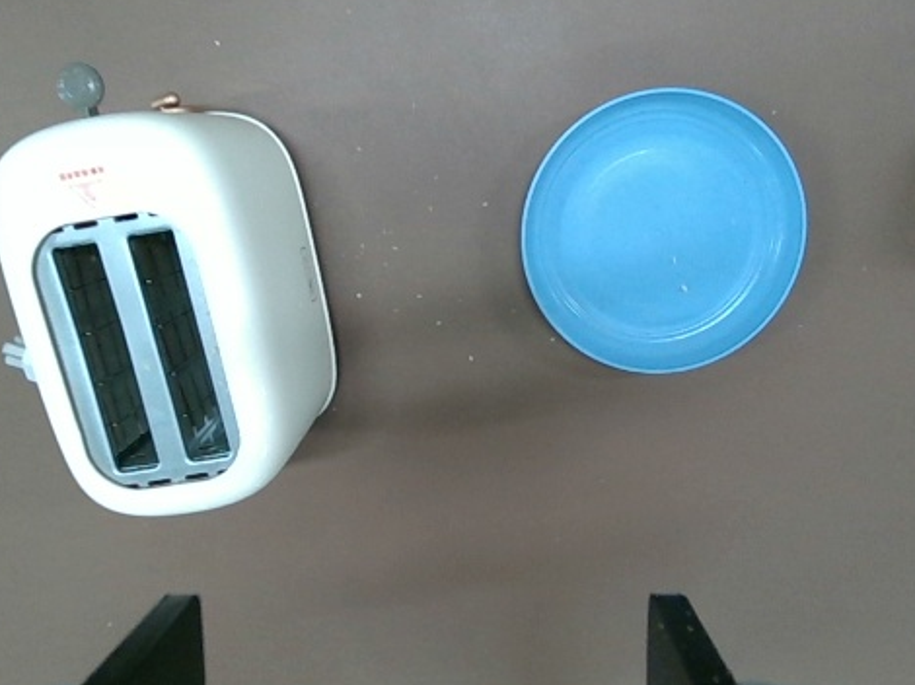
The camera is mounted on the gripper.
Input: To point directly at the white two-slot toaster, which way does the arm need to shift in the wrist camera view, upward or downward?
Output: Up.
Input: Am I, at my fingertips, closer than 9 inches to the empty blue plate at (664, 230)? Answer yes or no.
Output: No.
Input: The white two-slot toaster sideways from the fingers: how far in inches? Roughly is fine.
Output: Left 7 inches.
